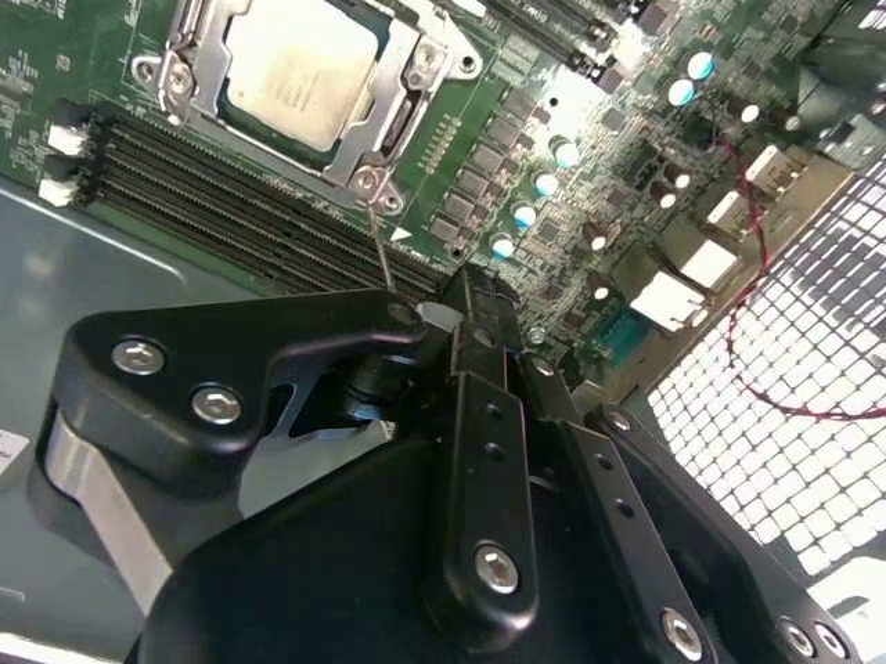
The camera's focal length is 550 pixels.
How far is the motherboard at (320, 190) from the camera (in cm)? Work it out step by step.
Real size ≈ 26.0 cm
Endpoints: (38, 190), (788, 190)
Apparent size = 788 - 38 = 750 px
Distance = focal length * real size / apparent size = 550 * 26.0 / 750 = 19.1 cm
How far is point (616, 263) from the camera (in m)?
0.220
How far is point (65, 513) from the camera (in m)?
0.076
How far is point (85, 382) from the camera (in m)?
0.065
